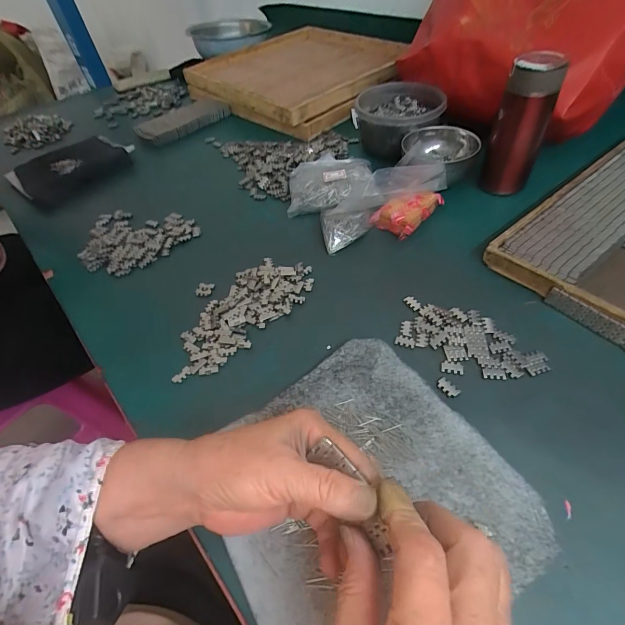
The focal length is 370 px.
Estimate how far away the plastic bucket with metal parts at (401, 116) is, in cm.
61.4
